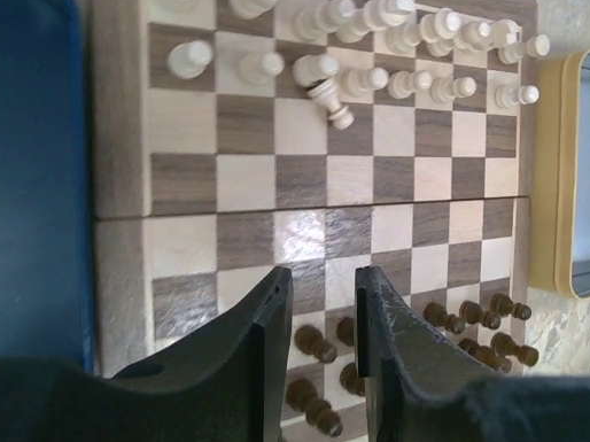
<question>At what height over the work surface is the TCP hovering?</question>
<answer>Roughly 14.3cm</answer>
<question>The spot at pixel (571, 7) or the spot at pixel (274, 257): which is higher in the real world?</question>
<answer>The spot at pixel (274, 257)</answer>
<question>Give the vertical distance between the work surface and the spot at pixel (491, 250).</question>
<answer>Roughly 2.5cm</answer>
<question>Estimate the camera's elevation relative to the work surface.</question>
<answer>Roughly 27.2cm</answer>
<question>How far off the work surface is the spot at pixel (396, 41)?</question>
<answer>Roughly 3.6cm</answer>
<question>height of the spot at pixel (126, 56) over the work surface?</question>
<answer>Roughly 3.0cm</answer>
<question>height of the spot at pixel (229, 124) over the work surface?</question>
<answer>Roughly 2.9cm</answer>
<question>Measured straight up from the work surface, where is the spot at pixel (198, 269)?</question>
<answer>Roughly 2.9cm</answer>
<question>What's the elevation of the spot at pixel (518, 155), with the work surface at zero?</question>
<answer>Roughly 2.6cm</answer>
